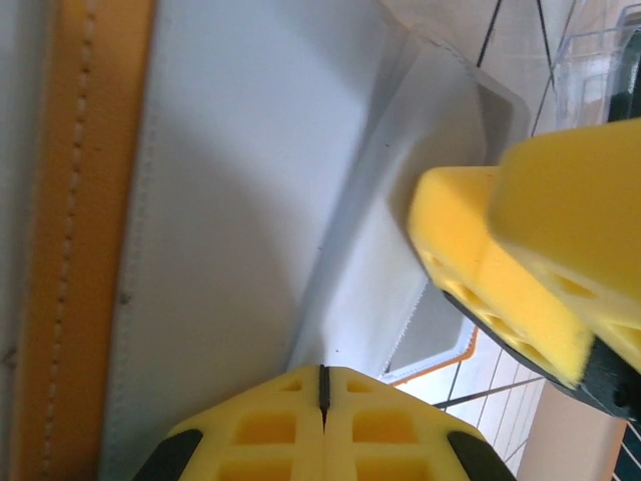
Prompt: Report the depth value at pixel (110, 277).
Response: 6.1cm

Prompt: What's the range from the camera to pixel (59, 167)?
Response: 5.3cm

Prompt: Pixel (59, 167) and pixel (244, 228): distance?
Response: 3.5cm

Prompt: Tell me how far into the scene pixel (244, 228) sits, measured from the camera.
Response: 8.0cm

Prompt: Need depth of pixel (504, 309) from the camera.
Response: 8.8cm

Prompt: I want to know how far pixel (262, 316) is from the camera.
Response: 9.0cm

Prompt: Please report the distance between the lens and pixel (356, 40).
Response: 9.2cm

